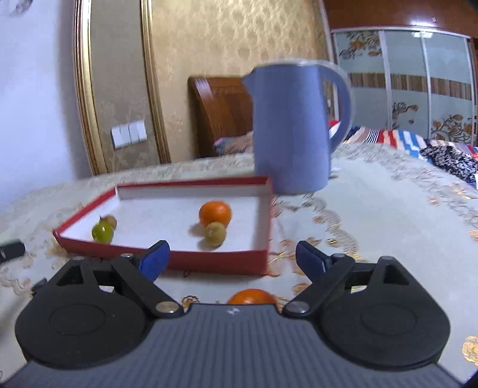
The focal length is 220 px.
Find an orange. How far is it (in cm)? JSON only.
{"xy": [214, 210], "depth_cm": 28.8}
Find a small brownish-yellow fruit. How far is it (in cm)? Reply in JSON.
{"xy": [214, 236], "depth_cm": 26.1}
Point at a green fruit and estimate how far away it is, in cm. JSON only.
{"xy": [102, 232], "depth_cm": 27.7}
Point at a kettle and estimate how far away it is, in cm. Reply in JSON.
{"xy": [294, 146], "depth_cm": 36.3}
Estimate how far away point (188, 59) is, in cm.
116.6
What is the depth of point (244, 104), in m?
1.43
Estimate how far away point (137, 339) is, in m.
0.04
